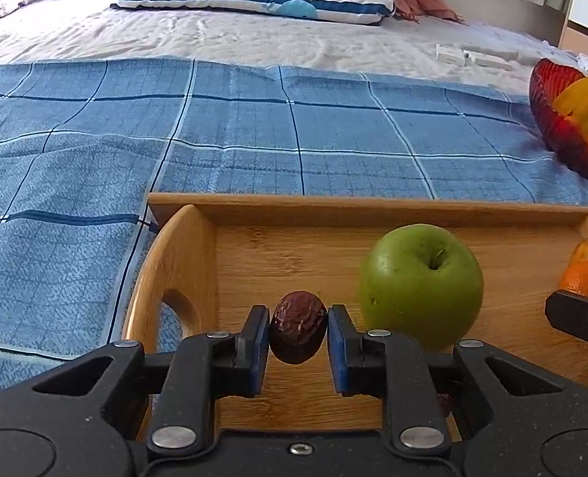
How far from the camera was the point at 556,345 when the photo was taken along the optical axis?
211 mm

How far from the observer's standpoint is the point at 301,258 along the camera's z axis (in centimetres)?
24.7

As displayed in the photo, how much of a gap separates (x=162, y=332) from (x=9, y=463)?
14.5cm

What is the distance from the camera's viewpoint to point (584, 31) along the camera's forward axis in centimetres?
122.2

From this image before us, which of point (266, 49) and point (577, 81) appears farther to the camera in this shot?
point (266, 49)

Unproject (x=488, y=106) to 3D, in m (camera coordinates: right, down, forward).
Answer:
(0.269, -0.180, 0.521)

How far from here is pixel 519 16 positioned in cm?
146.6

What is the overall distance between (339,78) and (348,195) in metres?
0.24

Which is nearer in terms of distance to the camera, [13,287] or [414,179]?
[13,287]

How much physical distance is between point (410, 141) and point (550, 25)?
5.644 ft

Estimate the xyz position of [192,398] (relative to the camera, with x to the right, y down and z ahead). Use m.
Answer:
(-0.019, 0.030, 0.074)

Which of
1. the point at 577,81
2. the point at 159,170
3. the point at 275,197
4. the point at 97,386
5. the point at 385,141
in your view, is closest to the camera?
the point at 97,386

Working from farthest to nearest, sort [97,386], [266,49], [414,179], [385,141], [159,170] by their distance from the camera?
[266,49], [385,141], [414,179], [159,170], [97,386]

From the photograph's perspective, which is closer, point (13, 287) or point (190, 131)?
point (13, 287)

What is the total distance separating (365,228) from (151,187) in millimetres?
149

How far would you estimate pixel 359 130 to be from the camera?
409mm

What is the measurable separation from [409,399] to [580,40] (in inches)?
70.84

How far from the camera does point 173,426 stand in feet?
0.21

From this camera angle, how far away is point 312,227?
270 mm

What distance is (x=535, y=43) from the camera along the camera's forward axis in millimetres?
1188

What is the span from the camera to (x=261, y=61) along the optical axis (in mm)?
590

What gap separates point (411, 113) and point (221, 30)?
1.473ft

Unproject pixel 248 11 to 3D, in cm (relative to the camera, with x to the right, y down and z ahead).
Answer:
(-11.2, -55.0, 91.9)
